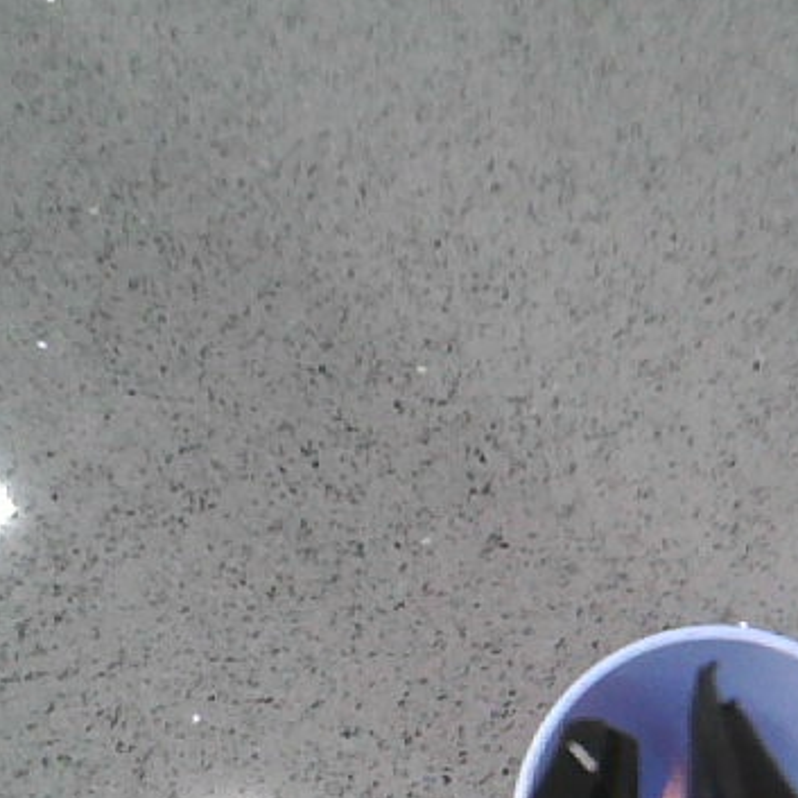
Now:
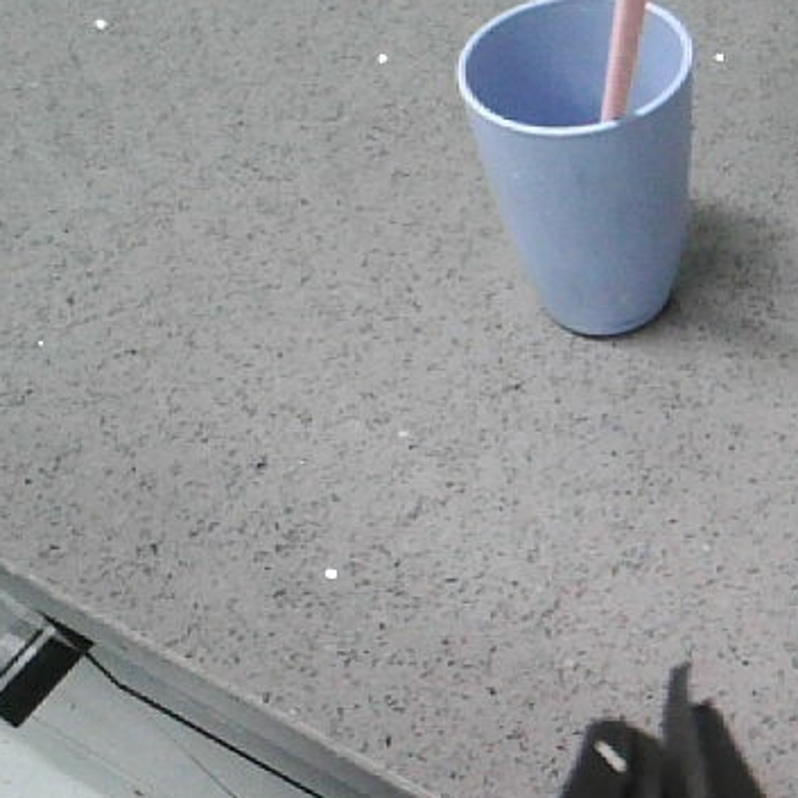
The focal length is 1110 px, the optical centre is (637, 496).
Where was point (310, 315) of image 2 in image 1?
[304, 780]
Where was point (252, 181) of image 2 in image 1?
[304, 486]
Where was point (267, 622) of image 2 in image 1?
out of view
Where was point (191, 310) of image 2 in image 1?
[157, 710]
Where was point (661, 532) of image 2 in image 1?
out of view
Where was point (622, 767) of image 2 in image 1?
on the gripper
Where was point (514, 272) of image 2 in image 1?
out of view
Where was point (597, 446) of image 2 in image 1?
out of view
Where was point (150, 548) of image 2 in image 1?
out of view
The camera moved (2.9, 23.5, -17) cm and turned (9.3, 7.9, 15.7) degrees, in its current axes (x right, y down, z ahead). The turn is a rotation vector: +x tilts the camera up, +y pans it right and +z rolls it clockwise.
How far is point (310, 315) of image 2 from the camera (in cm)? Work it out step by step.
In image 1: (304, 780)
Lens distortion: small
Without the rotation = (304, 780) rotated by (-9.3, -7.9, -15.7) degrees = (230, 1114)
Parallax in y = 1114 - 315 = 799 px
Pixels from centre = 1114 - 496 = 618 px
Depth = (focal length * move down - pixels from centre * move ahead) / parallax = (1110 * 23.5 - 618 * (-17)) / 799 = (26085 - (-10506)) / 799 = 36591 / 799 = 45.8 cm
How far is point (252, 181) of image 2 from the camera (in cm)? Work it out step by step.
In image 1: (304, 486)
Lens distortion: small
Without the rotation = (304, 486) rotated by (-9.3, -7.9, -15.7) degrees = (158, 790)
Parallax in y = 790 - 181 = 609 px
Pixels from centre = 790 - 496 = 294 px
Depth = (focal length * move down - pixels from centre * move ahead) / parallax = (1110 * 23.5 - 294 * (-17)) / 609 = (26085 - (-4998)) / 609 = 31083 / 609 = 51.0 cm
